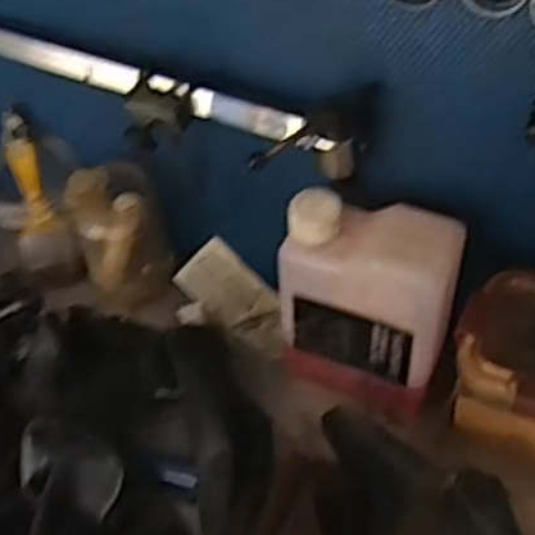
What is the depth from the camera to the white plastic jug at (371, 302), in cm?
65.4
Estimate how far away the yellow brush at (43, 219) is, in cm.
79.1
